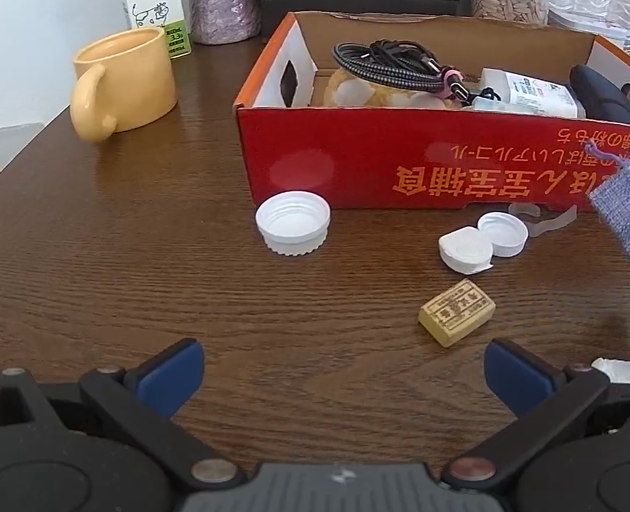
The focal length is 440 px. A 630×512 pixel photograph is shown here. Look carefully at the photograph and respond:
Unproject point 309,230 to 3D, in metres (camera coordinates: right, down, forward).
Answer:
(-0.003, -0.014, 0.236)

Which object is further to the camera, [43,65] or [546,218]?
[43,65]

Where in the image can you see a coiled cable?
(395, 60)

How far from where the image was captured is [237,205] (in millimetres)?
281

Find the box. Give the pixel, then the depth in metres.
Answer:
(376, 169), 0.244 metres

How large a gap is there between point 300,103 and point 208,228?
0.143 metres

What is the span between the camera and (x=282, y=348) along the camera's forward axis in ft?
0.660

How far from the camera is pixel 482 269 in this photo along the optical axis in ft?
0.715

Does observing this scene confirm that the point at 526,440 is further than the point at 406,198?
No

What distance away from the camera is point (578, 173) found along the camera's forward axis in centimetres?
23.0

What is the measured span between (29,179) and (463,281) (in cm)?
36.3

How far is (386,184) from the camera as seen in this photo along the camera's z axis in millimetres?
251

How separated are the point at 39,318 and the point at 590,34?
53.8 cm

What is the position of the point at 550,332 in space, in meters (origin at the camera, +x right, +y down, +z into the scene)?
(0.115, 0.039, 0.193)

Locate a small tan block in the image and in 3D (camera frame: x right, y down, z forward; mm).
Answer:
[455,312], at (64, 26, 194)

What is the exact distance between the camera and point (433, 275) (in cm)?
22.6

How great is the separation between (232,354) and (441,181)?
150 mm

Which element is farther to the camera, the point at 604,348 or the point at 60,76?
the point at 60,76

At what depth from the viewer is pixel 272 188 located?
0.855 feet

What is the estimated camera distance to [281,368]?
0.634 ft

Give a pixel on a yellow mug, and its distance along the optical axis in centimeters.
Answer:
(123, 90), 34.7 centimeters
